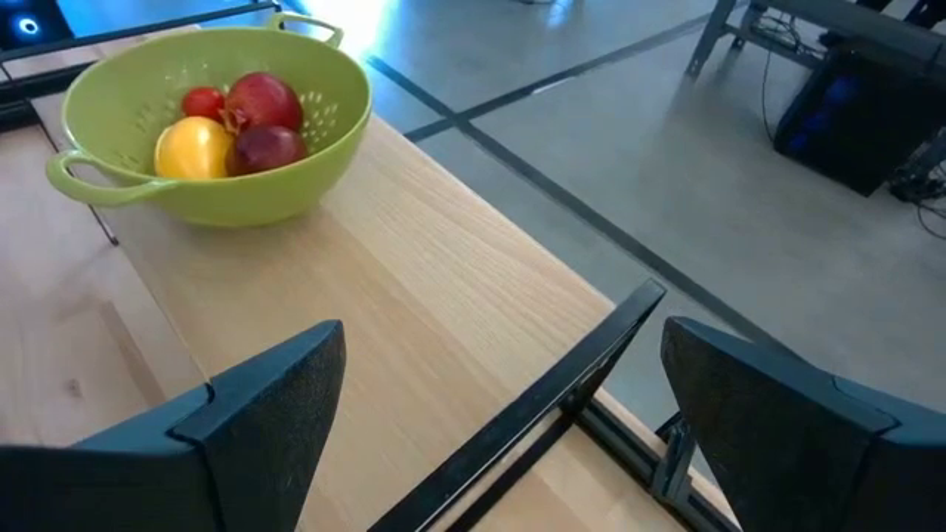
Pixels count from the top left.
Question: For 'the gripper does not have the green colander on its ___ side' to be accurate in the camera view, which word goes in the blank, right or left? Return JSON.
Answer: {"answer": "right"}

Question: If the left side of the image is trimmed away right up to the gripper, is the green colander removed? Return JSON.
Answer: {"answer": "yes"}

